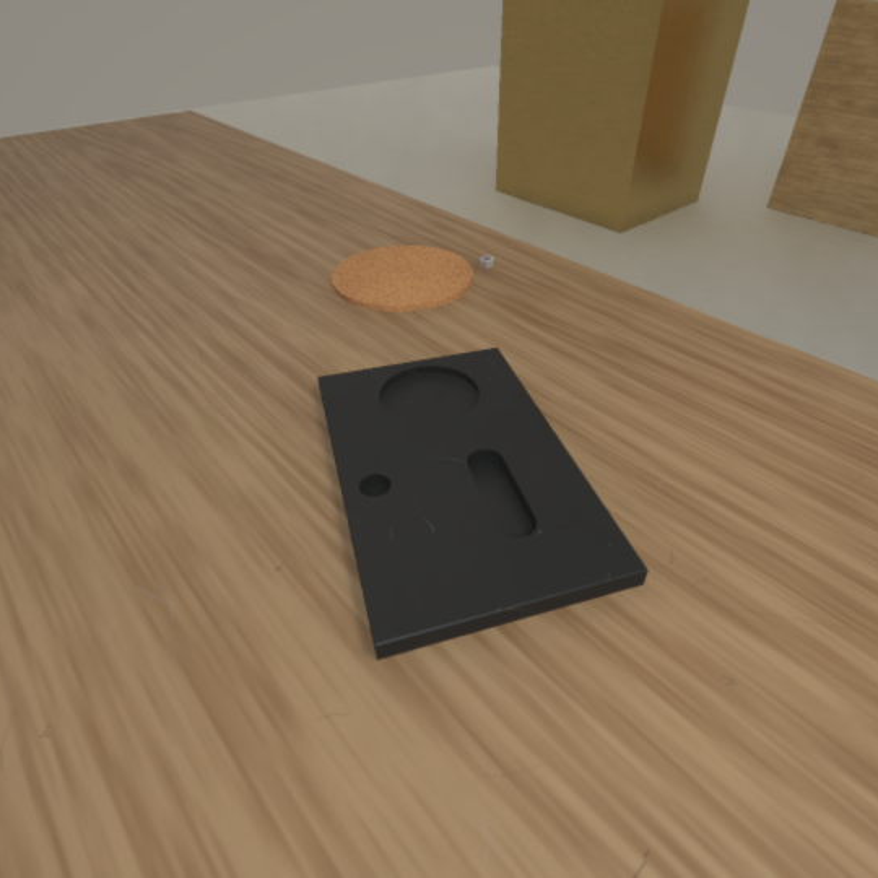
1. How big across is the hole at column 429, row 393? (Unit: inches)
around 1.9 inches
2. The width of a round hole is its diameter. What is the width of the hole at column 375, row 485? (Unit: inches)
around 0.5 inches
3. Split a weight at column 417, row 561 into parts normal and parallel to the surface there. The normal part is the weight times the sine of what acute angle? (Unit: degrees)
around 90°
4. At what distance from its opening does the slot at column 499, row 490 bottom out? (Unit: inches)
around 0.3 inches
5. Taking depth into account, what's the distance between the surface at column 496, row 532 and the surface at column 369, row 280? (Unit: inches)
around 9.5 inches
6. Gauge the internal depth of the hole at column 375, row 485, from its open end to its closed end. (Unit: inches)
around 0.2 inches
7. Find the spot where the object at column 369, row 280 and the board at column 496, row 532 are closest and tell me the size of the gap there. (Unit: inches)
around 2.8 inches
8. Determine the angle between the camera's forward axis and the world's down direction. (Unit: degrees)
around 50°
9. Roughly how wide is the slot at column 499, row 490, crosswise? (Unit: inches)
around 0.6 inches
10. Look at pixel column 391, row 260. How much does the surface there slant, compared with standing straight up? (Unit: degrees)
around 90°
